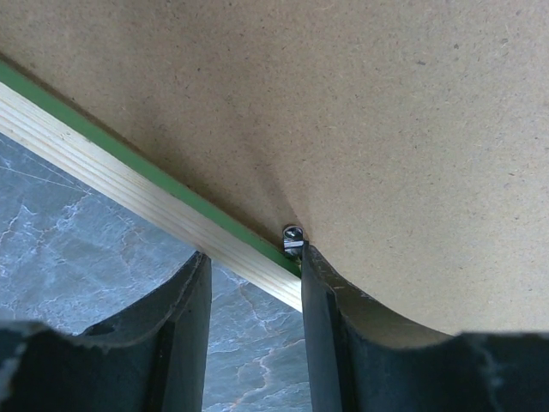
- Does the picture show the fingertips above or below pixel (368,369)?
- Above
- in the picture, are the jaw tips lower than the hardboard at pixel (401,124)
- Yes
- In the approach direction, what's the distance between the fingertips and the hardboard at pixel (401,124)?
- About 0.010 meters
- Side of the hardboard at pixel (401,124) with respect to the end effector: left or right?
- Right
